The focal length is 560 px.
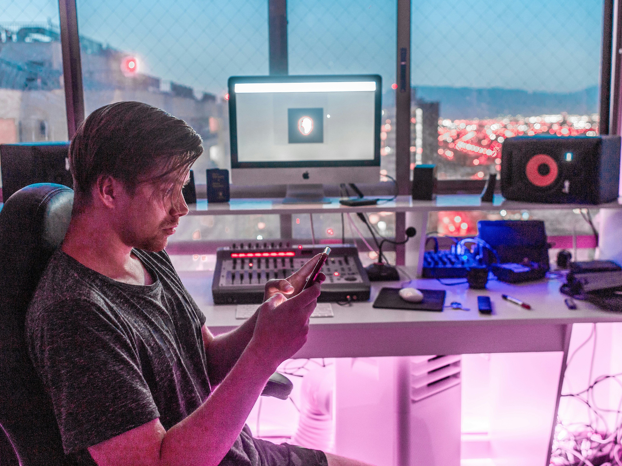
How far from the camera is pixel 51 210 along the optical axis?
0.90 metres

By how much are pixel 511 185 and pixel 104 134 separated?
1.56 metres

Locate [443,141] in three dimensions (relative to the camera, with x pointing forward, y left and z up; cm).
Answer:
(245, -58, 40)

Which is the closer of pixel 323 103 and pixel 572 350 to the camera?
pixel 323 103

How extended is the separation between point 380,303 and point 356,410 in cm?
44

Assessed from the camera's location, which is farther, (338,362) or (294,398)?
(294,398)

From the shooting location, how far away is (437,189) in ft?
8.07

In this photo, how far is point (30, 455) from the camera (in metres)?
0.84

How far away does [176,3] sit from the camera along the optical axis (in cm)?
230

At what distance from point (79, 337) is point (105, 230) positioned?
0.63ft

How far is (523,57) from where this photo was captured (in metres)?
2.37

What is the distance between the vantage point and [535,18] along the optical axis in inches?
92.8

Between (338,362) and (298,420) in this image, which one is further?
(298,420)

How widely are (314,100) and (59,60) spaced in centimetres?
115

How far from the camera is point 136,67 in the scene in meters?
2.33

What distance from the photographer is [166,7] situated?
230 centimetres

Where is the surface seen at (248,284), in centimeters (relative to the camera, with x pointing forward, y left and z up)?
(172, 19, -16)

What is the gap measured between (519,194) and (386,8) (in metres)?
0.97

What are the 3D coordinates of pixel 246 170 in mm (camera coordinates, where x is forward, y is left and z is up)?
(2030, 233, 229)

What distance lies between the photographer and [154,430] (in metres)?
0.80

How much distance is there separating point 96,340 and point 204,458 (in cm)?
23
